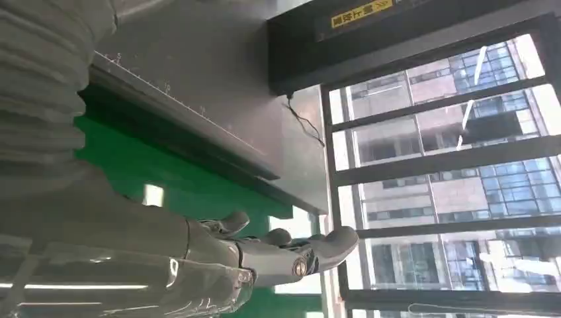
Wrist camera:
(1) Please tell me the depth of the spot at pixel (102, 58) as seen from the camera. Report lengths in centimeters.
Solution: 22.4 centimeters
